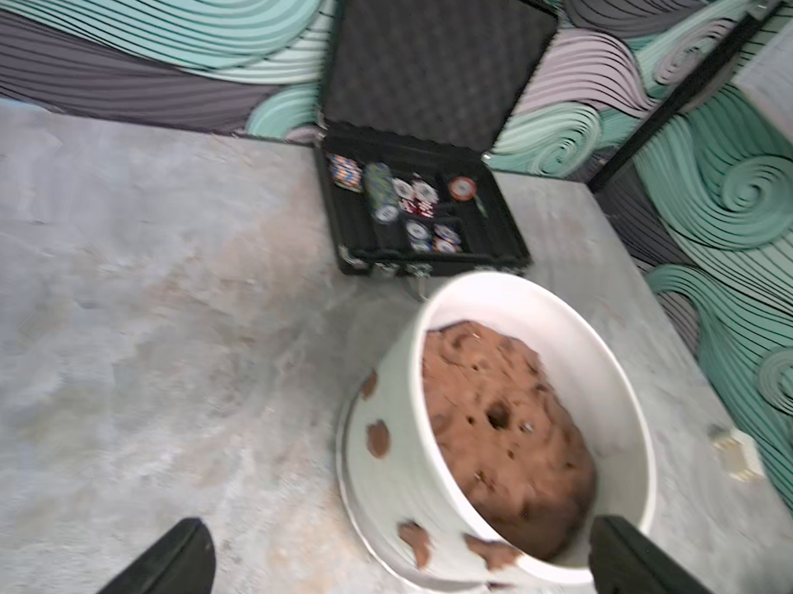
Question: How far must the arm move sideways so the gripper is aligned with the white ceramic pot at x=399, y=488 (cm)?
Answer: Best guess: 0.2 centimetres left.

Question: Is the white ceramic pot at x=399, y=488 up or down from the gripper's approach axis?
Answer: Move down.

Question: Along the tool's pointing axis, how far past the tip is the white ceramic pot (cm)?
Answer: Looks like 11.8 centimetres.

